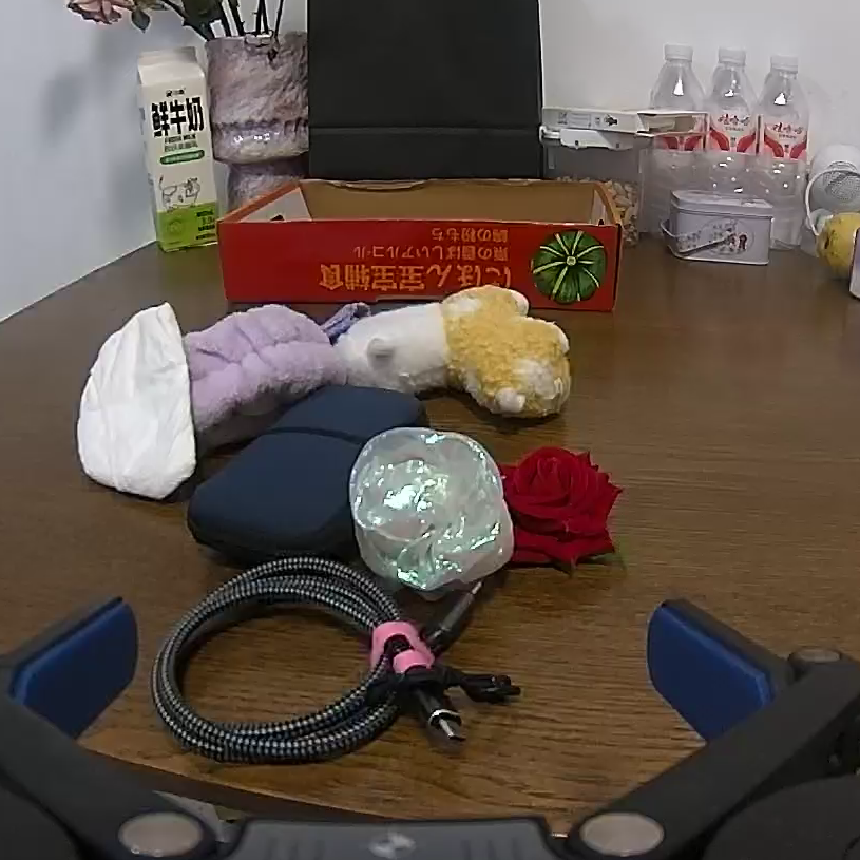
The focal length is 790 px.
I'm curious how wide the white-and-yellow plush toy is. Approximately 6 cm
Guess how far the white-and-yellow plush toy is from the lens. Approximately 42 cm
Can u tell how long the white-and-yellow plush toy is Approximately 12 cm
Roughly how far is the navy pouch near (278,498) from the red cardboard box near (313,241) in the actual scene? Approximately 34 cm
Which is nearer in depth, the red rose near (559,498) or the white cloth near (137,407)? The red rose
